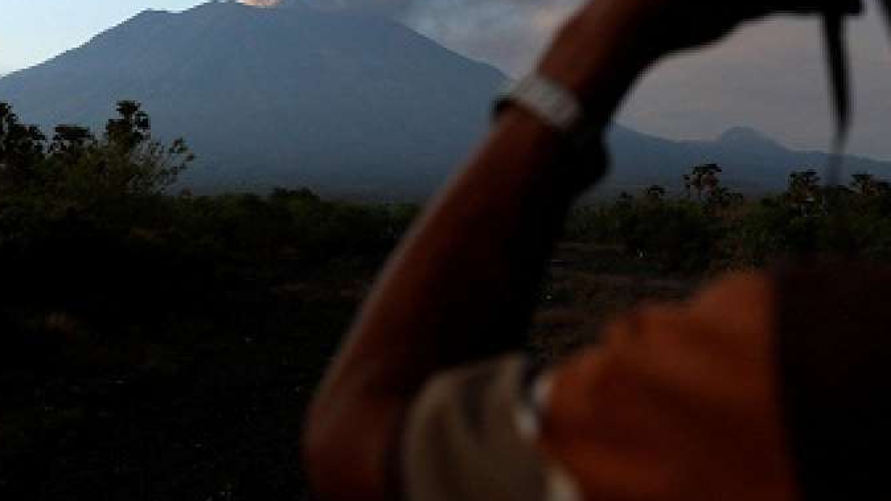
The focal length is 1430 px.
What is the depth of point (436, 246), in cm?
76.7
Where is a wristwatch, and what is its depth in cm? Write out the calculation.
Location: (559, 118)
Endpoints: (513, 82), (606, 156)
Span in pixels = sqrt((606 - 513)^2 + (156 - 82)^2) = 119 px
True span ≈ 6.5 cm
Distance = focal length * true span / span in pixels = 1430 * 6.5 / 119 = 78.1 cm
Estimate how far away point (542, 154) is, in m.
0.776
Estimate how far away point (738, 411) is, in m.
0.707
